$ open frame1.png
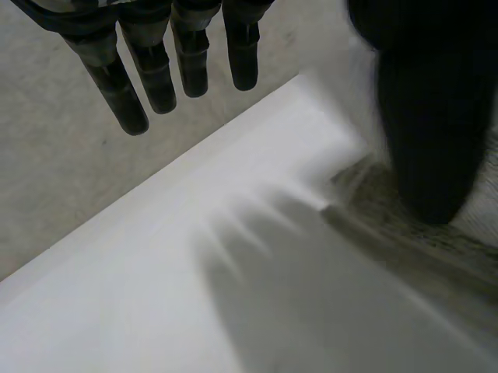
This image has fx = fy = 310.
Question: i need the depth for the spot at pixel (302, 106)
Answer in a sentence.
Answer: It's 16.9 inches away.

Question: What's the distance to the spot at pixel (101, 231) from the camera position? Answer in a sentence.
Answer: Its depth is about 17.6 inches.

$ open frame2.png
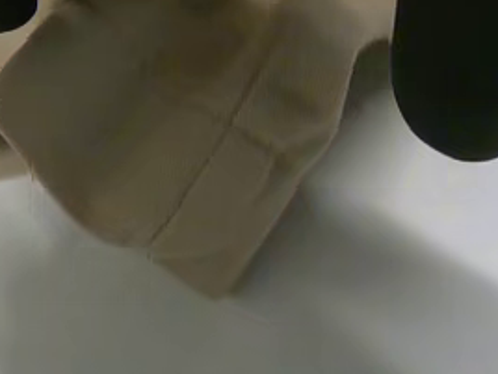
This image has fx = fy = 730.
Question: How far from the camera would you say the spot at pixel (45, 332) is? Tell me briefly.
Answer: 7.9 inches or so.

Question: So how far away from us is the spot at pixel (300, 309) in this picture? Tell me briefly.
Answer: Around 7.8 inches.

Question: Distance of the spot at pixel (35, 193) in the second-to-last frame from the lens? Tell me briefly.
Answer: Depth: 21.1 inches.

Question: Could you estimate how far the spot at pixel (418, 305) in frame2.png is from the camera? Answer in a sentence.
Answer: That's 7.6 inches.

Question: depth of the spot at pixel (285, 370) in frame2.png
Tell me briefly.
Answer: Depth: 7.4 inches.

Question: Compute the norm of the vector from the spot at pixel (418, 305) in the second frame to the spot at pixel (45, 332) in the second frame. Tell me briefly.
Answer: 3.9 inches or so.

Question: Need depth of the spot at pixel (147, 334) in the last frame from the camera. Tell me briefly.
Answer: Around 7.7 inches.

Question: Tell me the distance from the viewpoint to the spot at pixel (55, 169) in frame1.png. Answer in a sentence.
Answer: That's 21.2 inches.

